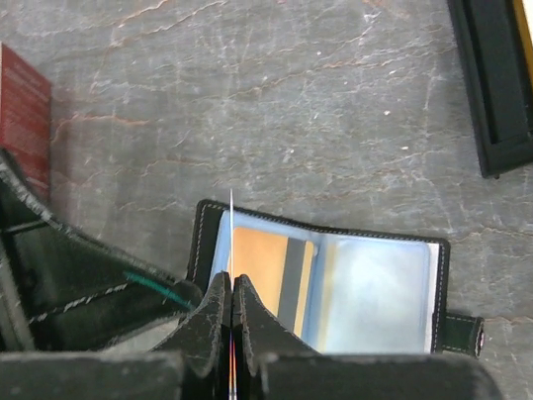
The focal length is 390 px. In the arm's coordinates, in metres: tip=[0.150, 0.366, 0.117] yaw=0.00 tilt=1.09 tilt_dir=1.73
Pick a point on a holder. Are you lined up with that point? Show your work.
Holder: at (491, 99)
Where the gripper would land if it went straight down: (276, 293)
Gap right in the picture ≈ 0.120 m
Gap up in the picture ≈ 0.095 m
Picture right, in the arm's axes = (cos(yaw), sin(yaw)) = (cos(0.00), sin(0.00)) = (1.000, 0.000)
Picture up, in the arm's axes = (-sin(yaw), cos(yaw)) = (0.000, 1.000)
Move = gap right × picture right + gap up × picture up = 0.120 × (1.000, 0.000) + 0.095 × (0.000, 1.000) = (0.120, 0.095) m
Target = tip + move = (0.150, 0.366) + (0.120, 0.095) = (0.270, 0.461) m
Distance to move = √(0.120² + 0.095²) = 0.153 m
Lined up (within 0.02 m)? 0.153 ≥ 0.02, so no
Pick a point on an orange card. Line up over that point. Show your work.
Orange card: at (264, 272)
Where the gripper would land if it went straight down: (276, 293)
Gap right in the picture ≈ -0.007 m
Gap up in the picture ≈ 0.013 m
Picture right, in the arm's axes = (cos(yaw), sin(yaw)) = (cos(0.00), sin(0.00)) = (1.000, 0.000)
Picture up, in the arm's axes = (-sin(yaw), cos(yaw)) = (0.000, 1.000)
Move = gap right × picture right + gap up × picture up = -0.007 × (1.000, 0.000) + 0.013 × (0.000, 1.000) = (-0.007, 0.013) m
Target = tip + move = (0.150, 0.366) + (-0.007, 0.013) = (0.143, 0.379) m
Distance to move = √((-0.007)² + 0.013²) = 0.015 m
Already lined up (within 0.02 m)? 0.015 < 0.02, so yes
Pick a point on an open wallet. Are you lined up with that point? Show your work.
Open wallet: at (368, 292)
Where the gripper would land if it went straight down: (276, 293)
Gap right in the picture ≈ 0.053 m
Gap up in the picture ≈ 0.000 m
Picture right, in the arm's axes = (cos(yaw), sin(yaw)) = (cos(0.00), sin(0.00)) = (1.000, 0.000)
Picture up, in the arm's axes = (-sin(yaw), cos(yaw)) = (0.000, 1.000)
Move = gap right × picture right + gap up × picture up = 0.053 × (1.000, 0.000) + 0.000 × (0.000, 1.000) = (0.053, 0.000) m
Target = tip + move = (0.150, 0.366) + (0.053, 0.000) = (0.203, 0.366) m
Distance to move = √(0.053² + 0.000²) = 0.053 m
Lined up (within 0.02 m)? 0.053 ≥ 0.02, so no
